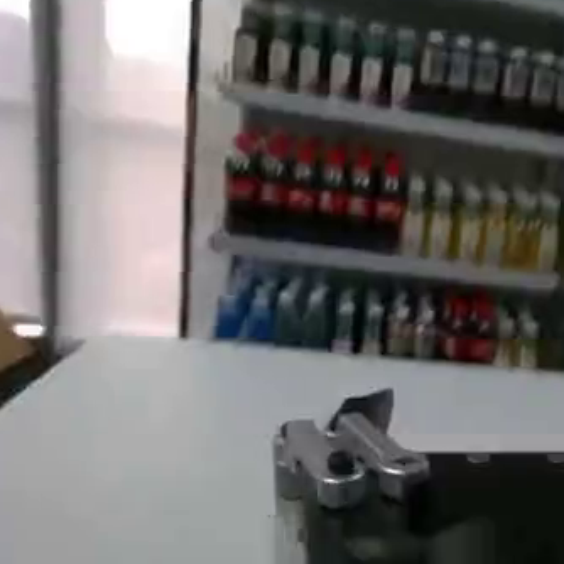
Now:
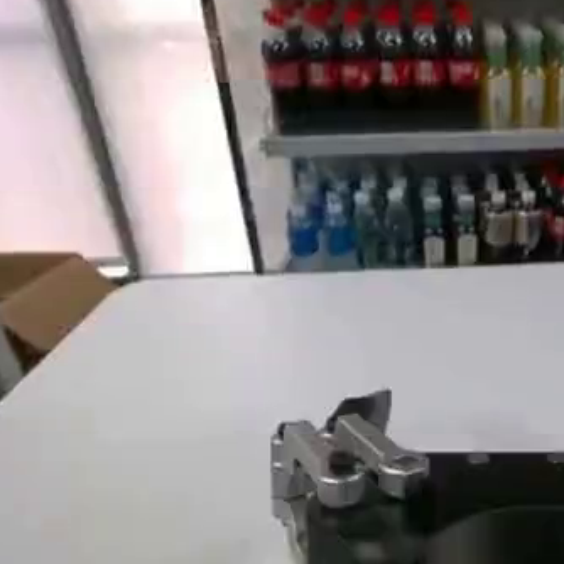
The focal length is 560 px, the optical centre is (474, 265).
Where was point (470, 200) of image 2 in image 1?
[379, 311]
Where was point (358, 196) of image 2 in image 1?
[284, 295]
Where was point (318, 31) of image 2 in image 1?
[275, 158]
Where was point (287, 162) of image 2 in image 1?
[228, 258]
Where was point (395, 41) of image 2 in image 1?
[337, 177]
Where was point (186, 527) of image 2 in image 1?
[138, 465]
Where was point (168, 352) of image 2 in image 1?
[130, 378]
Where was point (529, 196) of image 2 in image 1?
[428, 315]
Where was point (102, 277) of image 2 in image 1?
[15, 334]
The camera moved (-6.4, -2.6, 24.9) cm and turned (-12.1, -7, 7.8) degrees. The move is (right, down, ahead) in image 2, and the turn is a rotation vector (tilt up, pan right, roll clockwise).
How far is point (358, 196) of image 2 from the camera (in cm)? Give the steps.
Same point in image 1: (284, 295)
Lens distortion: small
Corrected for the turn = (284, 295) rotated by (12.1, 7, -7.8) degrees = (354, 198)
Shift in x = 354 - 358 = -4 px, too small to triangulate
Depth ≈ 119.9 cm
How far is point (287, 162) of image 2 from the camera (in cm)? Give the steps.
Same point in image 1: (228, 258)
Lens distortion: small
Corrected for the turn = (228, 258) rotated by (12.1, 7, -7.8) degrees = (295, 169)
Shift in x = 295 - 287 = 8 px, too small to triangulate
Depth ≈ 146.8 cm
